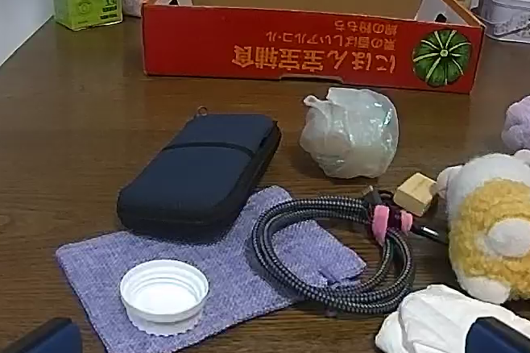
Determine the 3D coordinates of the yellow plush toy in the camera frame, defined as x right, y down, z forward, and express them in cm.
11.7, 3.3, 27.2
